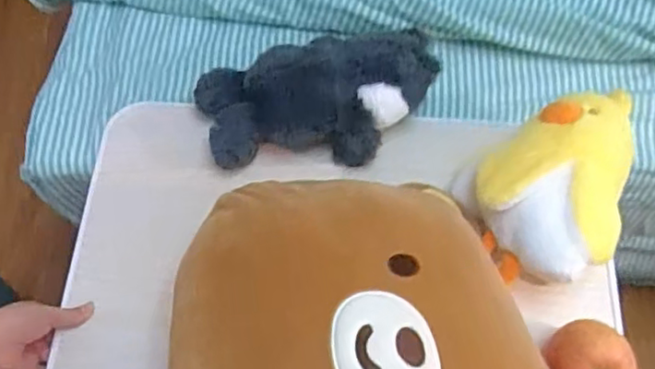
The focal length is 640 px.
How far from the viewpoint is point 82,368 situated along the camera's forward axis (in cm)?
66.2

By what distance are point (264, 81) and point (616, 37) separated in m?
0.445

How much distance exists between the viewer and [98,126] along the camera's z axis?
796mm

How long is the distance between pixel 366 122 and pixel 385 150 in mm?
79

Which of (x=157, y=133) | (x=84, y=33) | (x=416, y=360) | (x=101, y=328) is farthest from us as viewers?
(x=84, y=33)

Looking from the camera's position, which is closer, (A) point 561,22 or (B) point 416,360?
(B) point 416,360

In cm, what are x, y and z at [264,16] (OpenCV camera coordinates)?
(-8.4, -22.3, 84.6)

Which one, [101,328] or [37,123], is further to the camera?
[37,123]

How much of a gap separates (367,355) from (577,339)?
0.271 meters

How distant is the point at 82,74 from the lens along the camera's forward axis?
0.831 metres

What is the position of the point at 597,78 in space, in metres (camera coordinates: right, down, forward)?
(0.350, -0.137, 0.828)

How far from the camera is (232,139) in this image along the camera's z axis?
724 millimetres

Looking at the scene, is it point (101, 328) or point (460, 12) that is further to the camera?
point (460, 12)

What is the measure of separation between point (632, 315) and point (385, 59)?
960mm

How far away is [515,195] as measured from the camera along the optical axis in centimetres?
63.6

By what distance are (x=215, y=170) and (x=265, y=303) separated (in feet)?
1.003

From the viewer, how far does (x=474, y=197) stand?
675 mm

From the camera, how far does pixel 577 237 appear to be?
613mm

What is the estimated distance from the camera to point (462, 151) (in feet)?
2.488

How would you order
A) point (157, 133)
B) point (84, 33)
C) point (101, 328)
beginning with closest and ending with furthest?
point (101, 328) < point (157, 133) < point (84, 33)

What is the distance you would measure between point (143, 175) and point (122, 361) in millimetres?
219

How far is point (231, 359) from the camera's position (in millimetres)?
476

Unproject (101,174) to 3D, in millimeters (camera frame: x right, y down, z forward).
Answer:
(-270, -12, 765)
